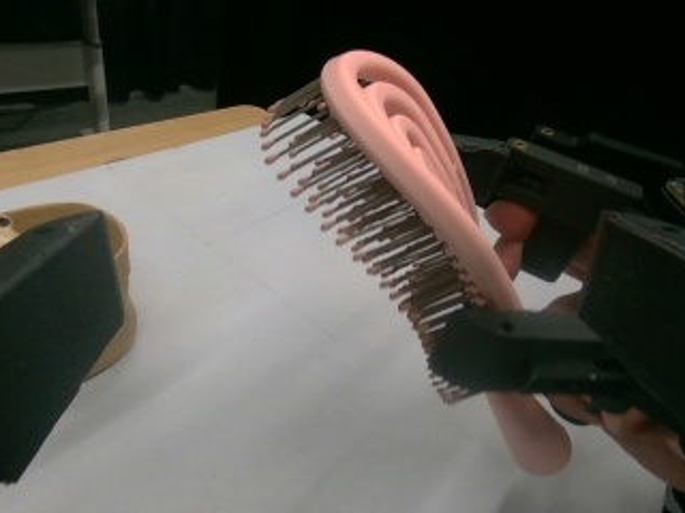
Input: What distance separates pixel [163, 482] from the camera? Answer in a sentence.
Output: It's 22.4 cm away.
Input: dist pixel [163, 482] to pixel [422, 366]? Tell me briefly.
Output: Best guess: 17.6 cm.
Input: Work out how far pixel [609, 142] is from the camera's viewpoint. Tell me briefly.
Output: Approximately 18.2 cm.
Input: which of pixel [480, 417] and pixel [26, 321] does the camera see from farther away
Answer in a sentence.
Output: The farther one is pixel [480, 417].
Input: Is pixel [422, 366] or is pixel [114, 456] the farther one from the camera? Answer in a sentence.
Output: My answer is pixel [422, 366].
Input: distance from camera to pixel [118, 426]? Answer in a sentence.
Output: It's about 24.0 cm away.
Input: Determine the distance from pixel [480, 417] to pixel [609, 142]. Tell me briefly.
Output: approx 18.8 cm
